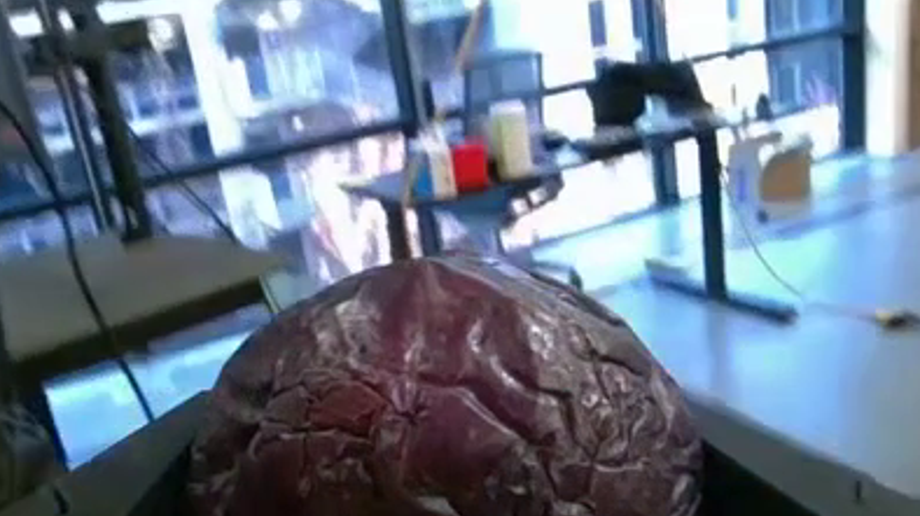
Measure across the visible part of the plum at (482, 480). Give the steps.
Actual span: about 5.4 cm
Edge pixels: (190, 480), (699, 480)
Span in the image = 699 - 190 = 509 px
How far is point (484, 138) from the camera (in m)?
2.470
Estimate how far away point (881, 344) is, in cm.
256.4
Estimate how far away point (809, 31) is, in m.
4.540
